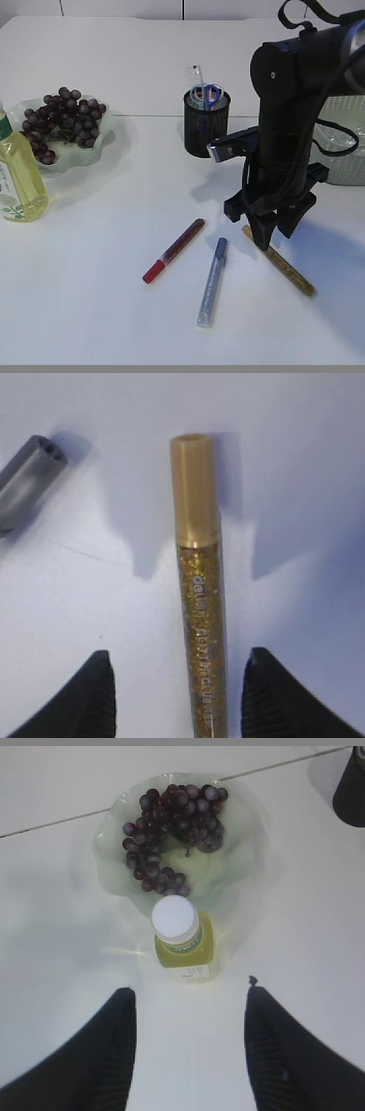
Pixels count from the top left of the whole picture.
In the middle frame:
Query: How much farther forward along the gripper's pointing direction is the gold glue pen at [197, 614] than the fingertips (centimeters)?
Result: 2.8cm
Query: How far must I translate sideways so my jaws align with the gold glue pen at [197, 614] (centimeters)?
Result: 0.8cm to the right
